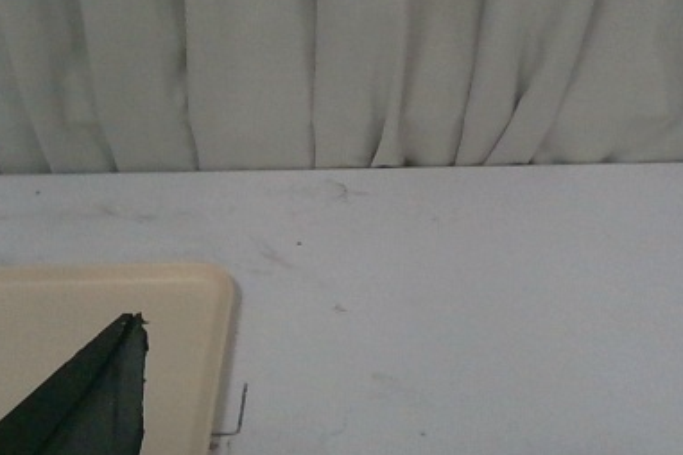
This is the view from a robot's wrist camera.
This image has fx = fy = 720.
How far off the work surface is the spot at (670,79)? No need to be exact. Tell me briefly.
Relative to the work surface, the height of the spot at (670,79) is 0.09 m.
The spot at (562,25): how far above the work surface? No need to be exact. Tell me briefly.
Relative to the work surface, the height of the spot at (562,25) is 0.14 m.
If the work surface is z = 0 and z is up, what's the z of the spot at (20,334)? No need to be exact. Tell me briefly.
The spot at (20,334) is 0.00 m above the work surface.
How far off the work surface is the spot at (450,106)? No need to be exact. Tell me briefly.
Measured up from the work surface, the spot at (450,106) is at 0.07 m.
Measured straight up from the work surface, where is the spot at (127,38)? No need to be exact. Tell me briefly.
Measured up from the work surface, the spot at (127,38) is at 0.14 m.
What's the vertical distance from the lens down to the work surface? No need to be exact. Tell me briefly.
The camera is 0.33 m above the work surface.
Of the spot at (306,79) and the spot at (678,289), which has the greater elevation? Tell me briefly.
Of the spot at (306,79) and the spot at (678,289), the spot at (306,79) is higher.
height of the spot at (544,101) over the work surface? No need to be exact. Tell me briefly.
Measured up from the work surface, the spot at (544,101) is at 0.07 m.
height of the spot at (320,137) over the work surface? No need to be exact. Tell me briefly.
Relative to the work surface, the height of the spot at (320,137) is 0.04 m.
